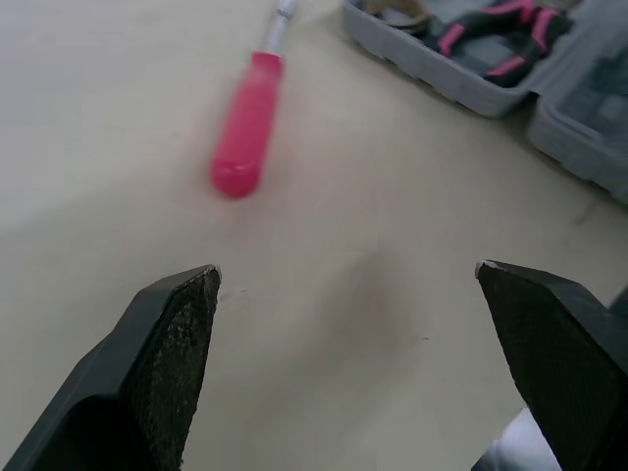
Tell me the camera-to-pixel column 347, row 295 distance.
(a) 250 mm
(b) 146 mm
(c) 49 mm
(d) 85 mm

(b) 146 mm

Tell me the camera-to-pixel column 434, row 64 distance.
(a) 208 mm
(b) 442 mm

(a) 208 mm

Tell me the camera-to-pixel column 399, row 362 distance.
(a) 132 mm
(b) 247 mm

(a) 132 mm

